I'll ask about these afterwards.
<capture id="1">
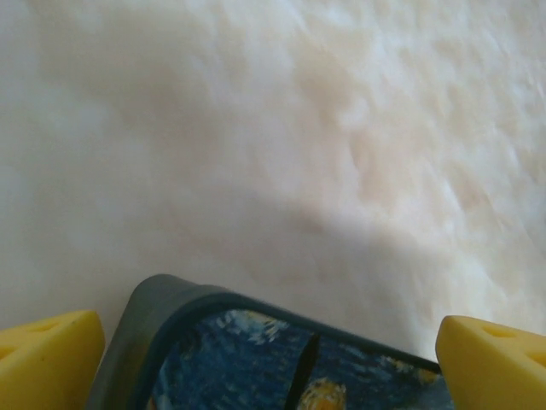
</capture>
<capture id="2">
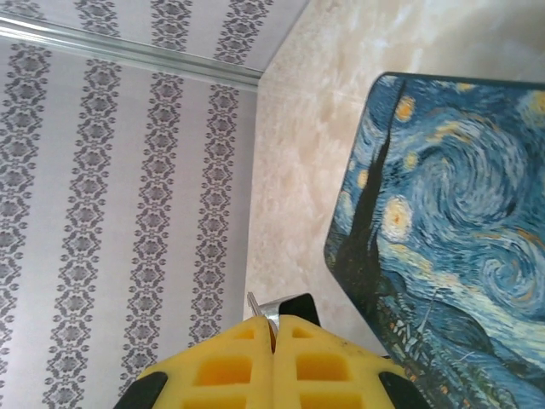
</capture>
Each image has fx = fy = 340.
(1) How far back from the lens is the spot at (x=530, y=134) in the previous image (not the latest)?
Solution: Maybe 27.2 centimetres.
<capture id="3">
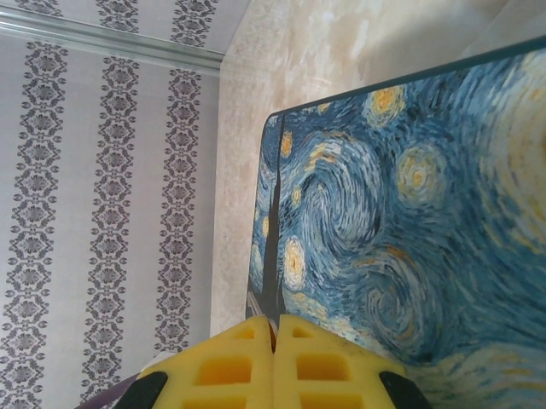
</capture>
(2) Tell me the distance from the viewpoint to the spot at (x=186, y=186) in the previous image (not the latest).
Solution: It's about 76.3 centimetres away.
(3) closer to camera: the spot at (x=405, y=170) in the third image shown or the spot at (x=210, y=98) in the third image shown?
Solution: The spot at (x=405, y=170) in the third image shown, by the look of it.
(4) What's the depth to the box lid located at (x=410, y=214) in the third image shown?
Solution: The depth is 7.7 centimetres.
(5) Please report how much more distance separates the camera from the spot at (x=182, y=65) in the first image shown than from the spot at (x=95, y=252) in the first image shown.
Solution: 2.1 centimetres farther.
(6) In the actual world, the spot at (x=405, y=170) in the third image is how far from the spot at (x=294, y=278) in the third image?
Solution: Around 7.0 centimetres, point to point.
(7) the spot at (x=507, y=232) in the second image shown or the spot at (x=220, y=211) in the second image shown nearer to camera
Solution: the spot at (x=507, y=232) in the second image shown
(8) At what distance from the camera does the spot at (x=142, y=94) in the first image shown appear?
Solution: 13.6 centimetres, roughly.
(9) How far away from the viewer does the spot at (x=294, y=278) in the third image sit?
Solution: 13.4 centimetres, roughly.
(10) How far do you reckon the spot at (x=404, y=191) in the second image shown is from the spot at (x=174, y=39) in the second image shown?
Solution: The distance is about 69.8 centimetres.
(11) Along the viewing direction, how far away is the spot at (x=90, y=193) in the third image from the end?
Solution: 12.5 centimetres from the camera.
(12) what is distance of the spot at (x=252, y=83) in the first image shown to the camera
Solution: The depth is 16.0 centimetres.
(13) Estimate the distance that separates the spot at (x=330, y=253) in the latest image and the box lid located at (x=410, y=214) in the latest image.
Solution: Approximately 3.7 centimetres.
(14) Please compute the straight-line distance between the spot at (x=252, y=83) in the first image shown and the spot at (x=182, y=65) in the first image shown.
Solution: Roughly 3.4 centimetres in a straight line.
